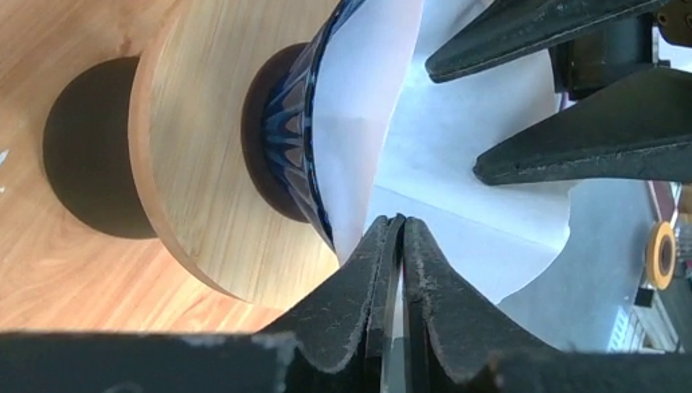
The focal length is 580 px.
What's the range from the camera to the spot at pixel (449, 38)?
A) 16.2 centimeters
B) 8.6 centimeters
A) 16.2 centimeters
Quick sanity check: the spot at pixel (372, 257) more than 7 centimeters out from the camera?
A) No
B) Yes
B) Yes
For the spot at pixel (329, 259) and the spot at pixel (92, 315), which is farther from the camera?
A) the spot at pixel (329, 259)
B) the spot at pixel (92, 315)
B) the spot at pixel (92, 315)
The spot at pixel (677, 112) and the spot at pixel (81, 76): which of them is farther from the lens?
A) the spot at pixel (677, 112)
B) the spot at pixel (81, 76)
B) the spot at pixel (81, 76)
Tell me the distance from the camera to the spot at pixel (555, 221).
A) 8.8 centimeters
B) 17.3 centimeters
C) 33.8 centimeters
B) 17.3 centimeters
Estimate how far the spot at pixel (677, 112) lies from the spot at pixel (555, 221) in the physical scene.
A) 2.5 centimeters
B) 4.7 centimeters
B) 4.7 centimeters
